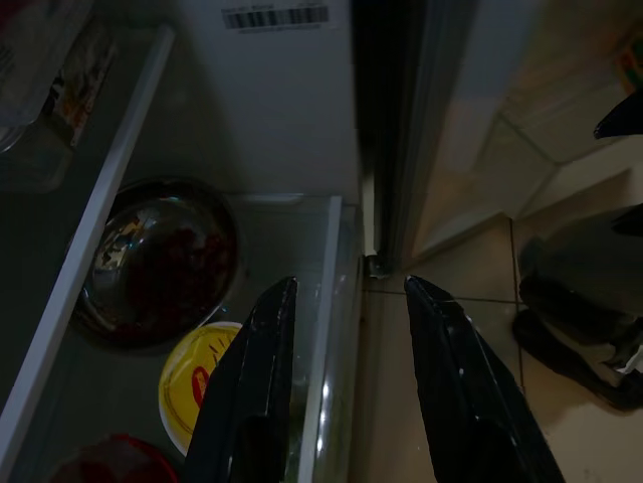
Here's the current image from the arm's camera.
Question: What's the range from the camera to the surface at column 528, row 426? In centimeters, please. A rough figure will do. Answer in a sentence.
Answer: From the viewpoint of this photo, the surface at column 528, row 426 is 7 centimeters away.

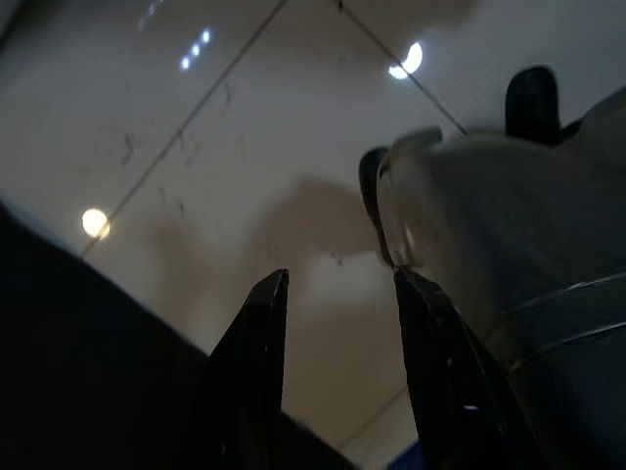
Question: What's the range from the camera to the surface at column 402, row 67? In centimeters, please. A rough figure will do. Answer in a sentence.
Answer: From the viewpoint of this photo, the surface at column 402, row 67 is 55 centimeters away.

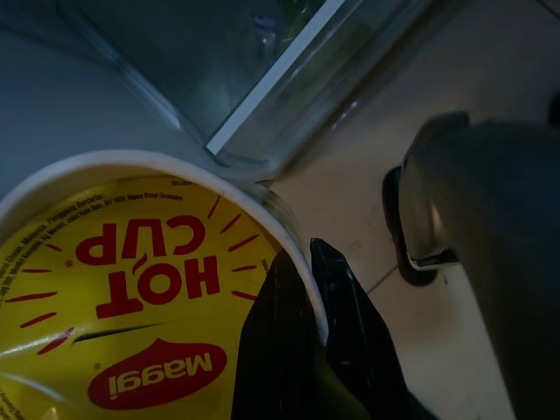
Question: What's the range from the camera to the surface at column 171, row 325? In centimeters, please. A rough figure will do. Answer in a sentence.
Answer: From the viewpoint of this photo, the surface at column 171, row 325 is 11 centimeters away.

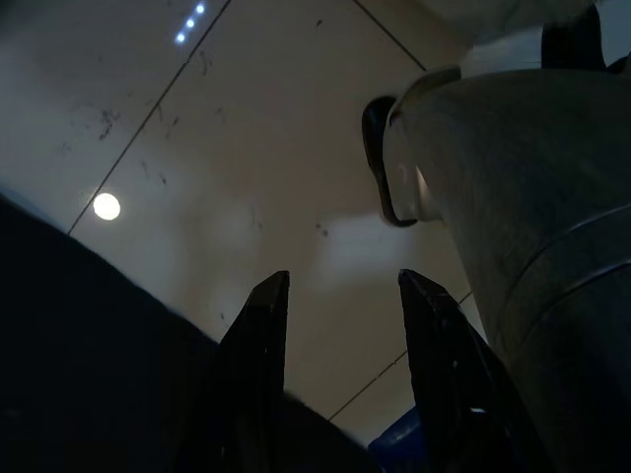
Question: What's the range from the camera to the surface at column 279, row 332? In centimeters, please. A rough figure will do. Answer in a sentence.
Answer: From the viewpoint of this photo, the surface at column 279, row 332 is 9 centimeters away.

